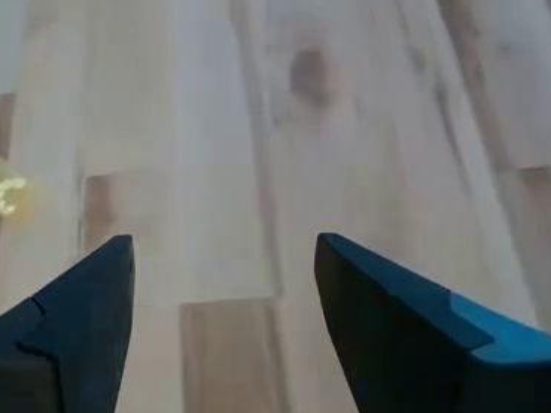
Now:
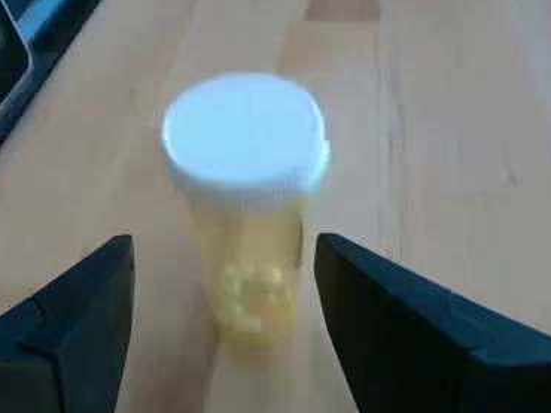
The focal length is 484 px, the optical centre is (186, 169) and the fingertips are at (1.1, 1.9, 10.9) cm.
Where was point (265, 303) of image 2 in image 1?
[16, 196]
